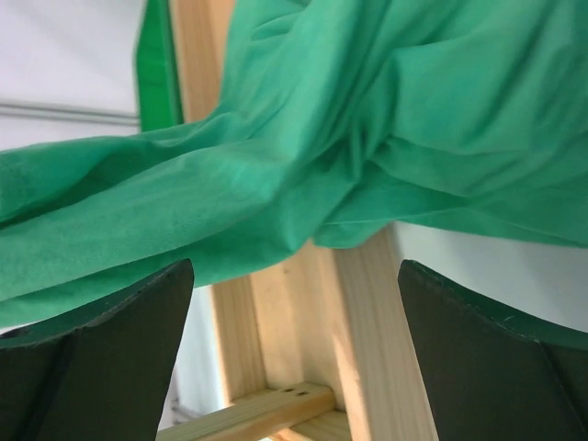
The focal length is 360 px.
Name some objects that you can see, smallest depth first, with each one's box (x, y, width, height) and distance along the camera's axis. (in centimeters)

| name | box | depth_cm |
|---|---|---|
| green cloth | [0, 0, 588, 326] | 17.4 |
| wooden frame | [170, 0, 266, 441] | 21.2 |
| green board | [135, 0, 48, 131] | 69.5 |

